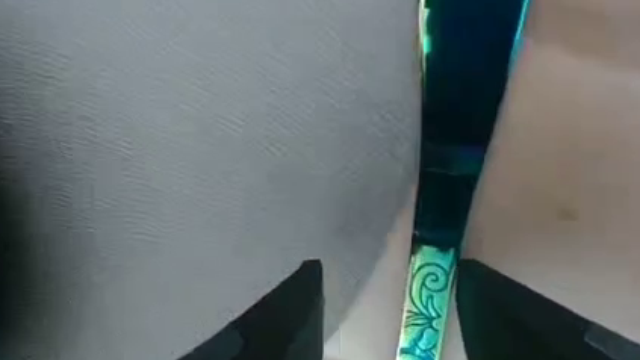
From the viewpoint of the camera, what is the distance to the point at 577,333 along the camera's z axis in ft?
0.221

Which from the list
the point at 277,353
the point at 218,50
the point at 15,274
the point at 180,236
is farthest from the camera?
the point at 15,274

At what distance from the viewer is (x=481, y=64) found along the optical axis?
0.098 m

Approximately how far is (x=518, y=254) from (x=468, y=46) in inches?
1.88

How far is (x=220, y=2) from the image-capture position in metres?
0.110

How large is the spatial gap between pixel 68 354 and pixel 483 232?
0.472ft

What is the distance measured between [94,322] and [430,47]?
0.134m

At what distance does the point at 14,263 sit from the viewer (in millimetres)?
158

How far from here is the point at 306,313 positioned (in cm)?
7.8

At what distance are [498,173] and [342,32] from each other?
1.76 inches

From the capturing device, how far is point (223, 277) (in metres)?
0.137

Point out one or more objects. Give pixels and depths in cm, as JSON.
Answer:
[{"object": "teal-handled knife", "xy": [438, 238], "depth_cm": 11.4}]

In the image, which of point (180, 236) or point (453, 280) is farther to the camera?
point (180, 236)

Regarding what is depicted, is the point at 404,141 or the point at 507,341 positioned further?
the point at 404,141

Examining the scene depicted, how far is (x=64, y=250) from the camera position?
5.96 inches

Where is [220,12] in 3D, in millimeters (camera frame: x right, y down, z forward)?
(-22, -37, 111)

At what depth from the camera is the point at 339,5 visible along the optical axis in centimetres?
10.3

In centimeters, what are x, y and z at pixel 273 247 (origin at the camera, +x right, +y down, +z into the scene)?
(-1.2, 1.8, 12.8)
